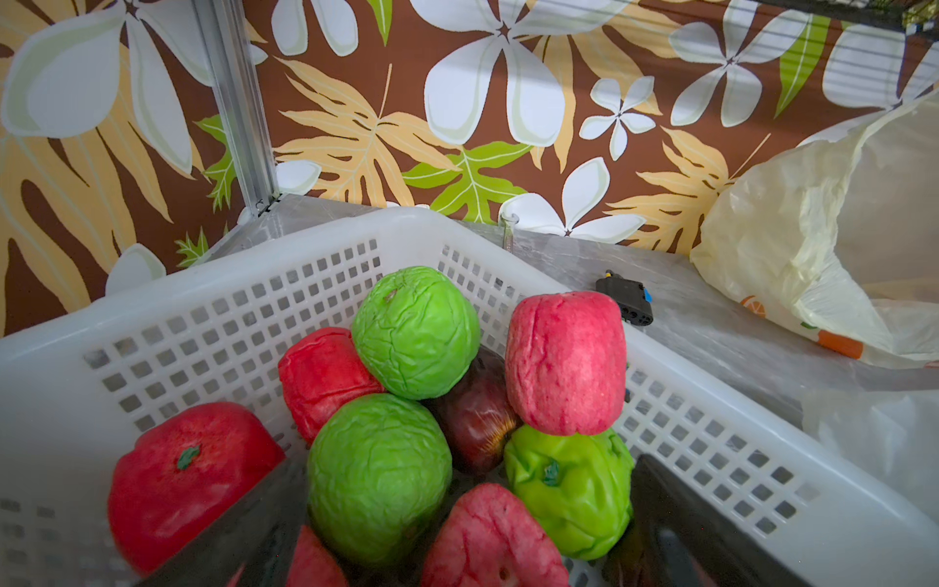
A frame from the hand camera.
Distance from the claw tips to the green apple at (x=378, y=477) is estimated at 7 cm.
